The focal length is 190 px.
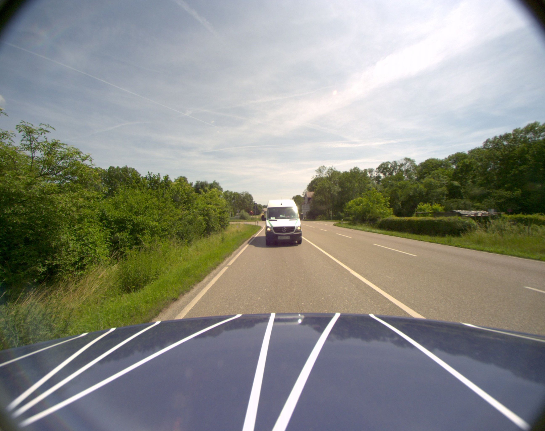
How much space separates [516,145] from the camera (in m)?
41.0

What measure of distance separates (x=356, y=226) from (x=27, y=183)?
2760 cm

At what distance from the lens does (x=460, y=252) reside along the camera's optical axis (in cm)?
873

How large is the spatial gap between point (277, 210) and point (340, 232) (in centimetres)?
956

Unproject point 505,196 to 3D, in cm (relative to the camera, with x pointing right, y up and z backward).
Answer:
(4206, 377, -3467)

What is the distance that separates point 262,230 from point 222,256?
14858 millimetres

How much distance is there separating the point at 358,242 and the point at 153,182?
12.1 meters

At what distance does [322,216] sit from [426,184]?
2706cm

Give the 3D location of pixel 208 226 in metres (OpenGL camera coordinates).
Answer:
(-5.10, -0.71, -15.09)

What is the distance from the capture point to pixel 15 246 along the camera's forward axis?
392 cm

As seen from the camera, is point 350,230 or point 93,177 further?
point 350,230

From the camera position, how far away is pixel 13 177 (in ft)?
12.5

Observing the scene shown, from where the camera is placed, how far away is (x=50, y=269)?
427 centimetres

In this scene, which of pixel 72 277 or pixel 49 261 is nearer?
pixel 49 261

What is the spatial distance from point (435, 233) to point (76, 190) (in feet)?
65.5

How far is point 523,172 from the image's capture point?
35.1 m

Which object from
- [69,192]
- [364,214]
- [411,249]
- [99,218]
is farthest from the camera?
[364,214]

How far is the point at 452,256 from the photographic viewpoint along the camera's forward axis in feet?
25.3

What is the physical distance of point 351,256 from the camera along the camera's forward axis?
772 cm

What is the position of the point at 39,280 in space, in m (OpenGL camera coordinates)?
(-5.35, -1.43, -4.37)

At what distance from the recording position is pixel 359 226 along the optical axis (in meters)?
24.7

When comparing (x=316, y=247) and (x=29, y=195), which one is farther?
(x=316, y=247)

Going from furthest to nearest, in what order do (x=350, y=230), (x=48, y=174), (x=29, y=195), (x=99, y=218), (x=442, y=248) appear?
1. (x=350, y=230)
2. (x=442, y=248)
3. (x=99, y=218)
4. (x=48, y=174)
5. (x=29, y=195)
